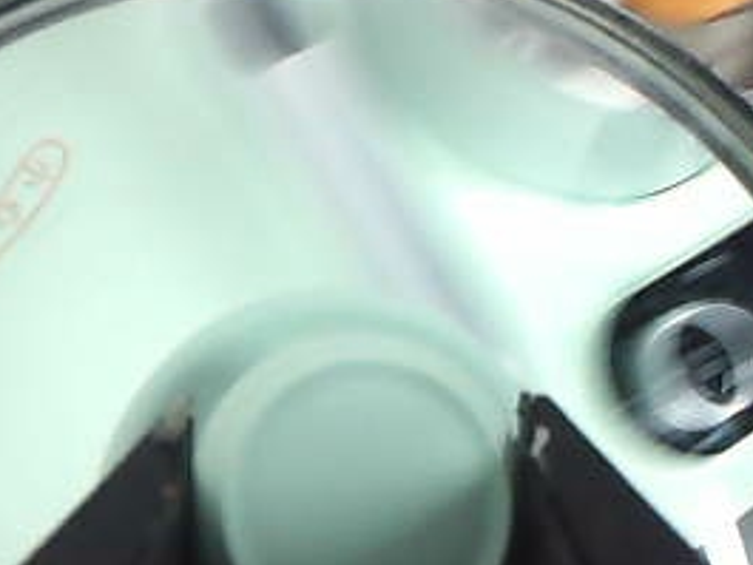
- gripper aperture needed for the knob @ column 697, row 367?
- I'd put it at 4.2 cm.
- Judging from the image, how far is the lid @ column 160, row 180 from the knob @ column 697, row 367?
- 15.6 cm
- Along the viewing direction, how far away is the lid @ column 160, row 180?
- About 33.5 cm from the camera.
